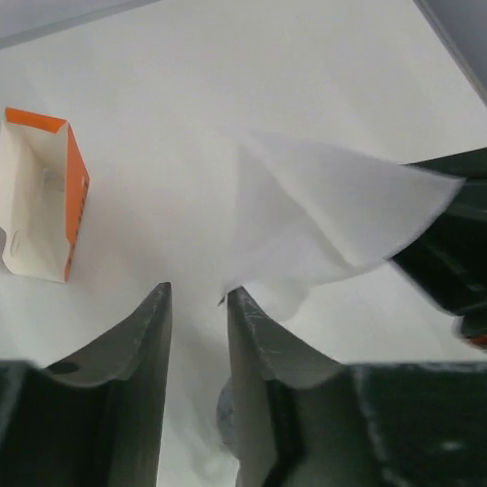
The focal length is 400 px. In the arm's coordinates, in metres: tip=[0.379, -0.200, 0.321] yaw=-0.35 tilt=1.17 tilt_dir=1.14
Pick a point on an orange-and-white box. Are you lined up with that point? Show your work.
Orange-and-white box: pixel (41, 179)
Spot straight below the gripper: (146, 337)
Gap right in the image: about -0.122 m
Gap up in the image: about 0.164 m
Image right, in the arm's axes = (cos(yaw), sin(yaw)) = (cos(-0.35), sin(-0.35)) = (0.939, -0.343)
Image up, in the arm's axes = (-sin(yaw), cos(yaw)) = (0.343, 0.939)
Move = gap right * image right + gap up * image up = -0.122 * (0.939, -0.343) + 0.164 * (0.343, 0.939) = (-0.058, 0.196) m
New position = tip + move = (0.379, -0.200) + (-0.058, 0.196) = (0.321, -0.004) m
Distance to move = sqrt((-0.058)^2 + 0.196^2) = 0.204 m
Lined up (within 0.02 m)? 0.204 >= 0.02, so no
